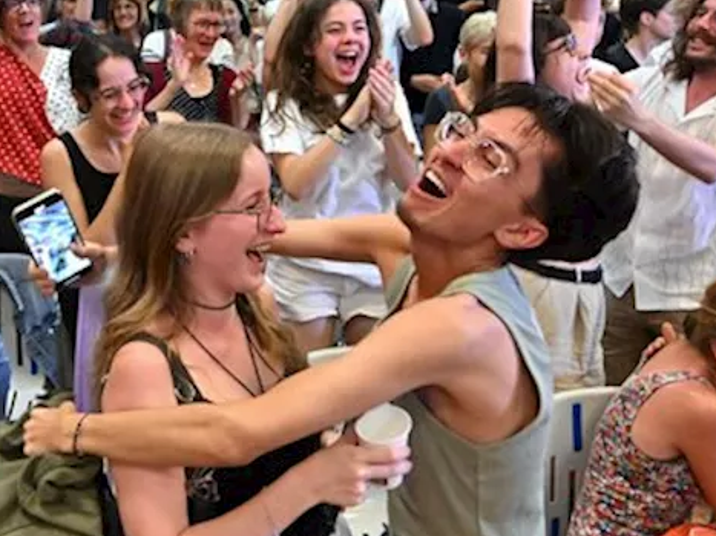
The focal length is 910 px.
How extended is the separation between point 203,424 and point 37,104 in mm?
2406

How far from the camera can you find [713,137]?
2727mm

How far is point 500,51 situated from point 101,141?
3.77 feet

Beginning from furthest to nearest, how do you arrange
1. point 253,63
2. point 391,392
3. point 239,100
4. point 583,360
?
point 253,63 > point 239,100 > point 583,360 > point 391,392

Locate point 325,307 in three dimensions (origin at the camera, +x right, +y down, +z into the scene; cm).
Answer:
(-11, 11, 269)

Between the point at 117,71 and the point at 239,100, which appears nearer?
the point at 117,71

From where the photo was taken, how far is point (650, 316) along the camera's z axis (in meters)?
2.92

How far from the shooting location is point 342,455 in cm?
122

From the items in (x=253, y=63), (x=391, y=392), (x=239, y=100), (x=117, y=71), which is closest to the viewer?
(x=391, y=392)

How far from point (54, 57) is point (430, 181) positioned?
2582 mm

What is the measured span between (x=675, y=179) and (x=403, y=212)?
1.55 m

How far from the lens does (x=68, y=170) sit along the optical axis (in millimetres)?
2483

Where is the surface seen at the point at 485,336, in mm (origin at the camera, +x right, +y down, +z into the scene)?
(154, 85, 1262)

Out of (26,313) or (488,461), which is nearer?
(488,461)

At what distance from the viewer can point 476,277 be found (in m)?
1.33

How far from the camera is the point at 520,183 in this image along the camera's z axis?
53.3 inches

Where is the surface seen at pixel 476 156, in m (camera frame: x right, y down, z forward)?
(0.16, -0.16, 1.36)

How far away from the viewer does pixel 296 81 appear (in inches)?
109

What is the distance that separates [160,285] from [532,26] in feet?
6.24

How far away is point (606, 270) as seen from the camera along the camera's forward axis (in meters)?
2.98

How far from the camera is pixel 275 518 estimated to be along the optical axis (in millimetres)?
1208

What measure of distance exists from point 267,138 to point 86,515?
66.4 inches

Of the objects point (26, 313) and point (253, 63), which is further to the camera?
point (253, 63)
